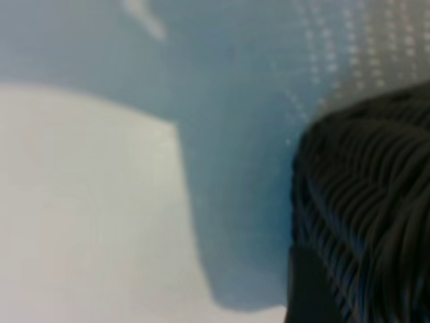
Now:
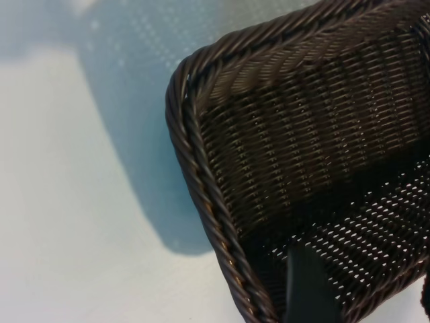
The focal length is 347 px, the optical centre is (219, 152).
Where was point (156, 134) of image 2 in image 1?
[217, 174]
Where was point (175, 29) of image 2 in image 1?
[301, 21]
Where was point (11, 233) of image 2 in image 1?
out of view
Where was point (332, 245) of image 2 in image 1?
out of view
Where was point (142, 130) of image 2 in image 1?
[198, 168]
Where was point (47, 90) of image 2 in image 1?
[60, 93]
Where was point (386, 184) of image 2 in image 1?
out of view
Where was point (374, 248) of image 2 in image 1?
out of view
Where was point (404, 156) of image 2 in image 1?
out of view
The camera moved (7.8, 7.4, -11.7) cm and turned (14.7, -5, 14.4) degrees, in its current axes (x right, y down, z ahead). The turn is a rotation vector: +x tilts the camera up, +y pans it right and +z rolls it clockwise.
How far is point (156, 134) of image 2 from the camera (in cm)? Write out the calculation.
Same point in image 1: (217, 174)
Lens distortion: small
Without the rotation = (217, 174) rotated by (-14.7, 5, -14.4) degrees = (265, 262)
Shift in y = 262 − 134 = 128 px
Pixels from centre = 262 − 152 = 110 px
Depth = (focal length × move down − pixels from centre × move ahead) / shift = (347 × 7.4 − 110 × (-11.7)) / 128 = (2567.8 − (-1287)) / 128 = 3854.8 / 128 = 30.1 cm
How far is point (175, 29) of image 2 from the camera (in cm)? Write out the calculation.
Same point in image 1: (301, 21)
Lens distortion: small
Without the rotation = (301, 21) rotated by (-14.7, 5, -14.4) degrees = (304, 94)
Shift in x = 304 − 175 = 129 px
Pixels from centre = 304 − 219 = 85 px
Depth = (focal length × move right − pixels from centre × move ahead) / shift = (347 × 7.8 − 85 × (-11.7)) / 129 = (2706.6 − (-994.5)) / 129 = 3701.1 / 129 = 28.7 cm
